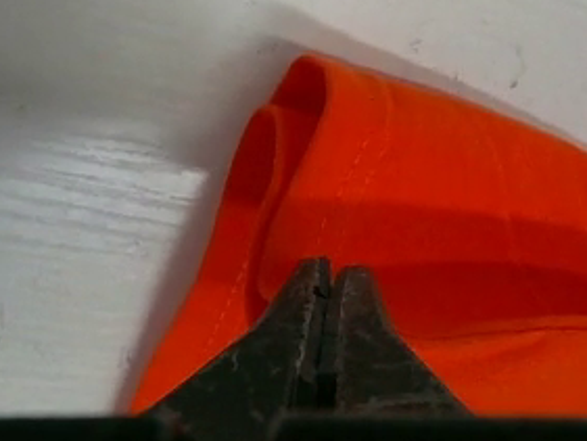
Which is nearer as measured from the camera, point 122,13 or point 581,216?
point 122,13

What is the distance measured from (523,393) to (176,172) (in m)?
0.137

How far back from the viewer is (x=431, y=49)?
0.194 meters

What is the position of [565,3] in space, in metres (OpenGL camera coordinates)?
(0.069, 0.055, -0.201)

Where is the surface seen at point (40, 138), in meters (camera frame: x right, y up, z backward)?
(-0.052, 0.017, -0.174)

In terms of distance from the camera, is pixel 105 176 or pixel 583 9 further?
pixel 583 9

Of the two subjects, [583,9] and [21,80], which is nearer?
[21,80]

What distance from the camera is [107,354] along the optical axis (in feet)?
0.670

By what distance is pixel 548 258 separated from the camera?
0.751ft

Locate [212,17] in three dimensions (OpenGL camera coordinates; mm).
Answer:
(-17, 43, -174)

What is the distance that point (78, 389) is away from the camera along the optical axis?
0.678ft

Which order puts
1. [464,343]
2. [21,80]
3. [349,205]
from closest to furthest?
[21,80] → [349,205] → [464,343]

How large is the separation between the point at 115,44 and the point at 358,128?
0.055m

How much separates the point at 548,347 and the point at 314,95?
0.115 meters

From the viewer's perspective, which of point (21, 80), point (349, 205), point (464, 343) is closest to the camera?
point (21, 80)

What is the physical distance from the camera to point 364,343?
103 millimetres

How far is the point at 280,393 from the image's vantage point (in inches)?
3.47

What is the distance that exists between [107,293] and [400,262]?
0.072 metres

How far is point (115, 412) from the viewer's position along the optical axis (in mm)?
213

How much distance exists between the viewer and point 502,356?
0.241m

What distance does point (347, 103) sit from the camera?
18.2 cm

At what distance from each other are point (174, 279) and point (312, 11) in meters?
0.071

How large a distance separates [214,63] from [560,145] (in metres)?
0.101
